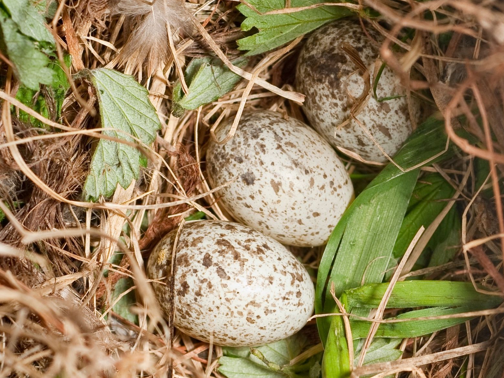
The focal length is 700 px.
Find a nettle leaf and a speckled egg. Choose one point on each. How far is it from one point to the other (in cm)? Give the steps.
Nettle leaf: at (126, 119), depth ≈ 8.5 cm
Speckled egg: at (231, 284), depth ≈ 8.2 cm
Offset in the image plane ≈ 2.4 cm
Depth offset = 8.5 - 8.2 = 0.3 cm
Straight-line distance = √(offset in the image plane² + depth offset²) = √(2.4² + 0.3²) = 2.4 cm
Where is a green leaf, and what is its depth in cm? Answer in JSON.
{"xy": [374, 221], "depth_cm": 9.1}
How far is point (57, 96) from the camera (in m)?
0.083
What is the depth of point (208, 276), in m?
0.083
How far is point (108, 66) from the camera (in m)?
0.086
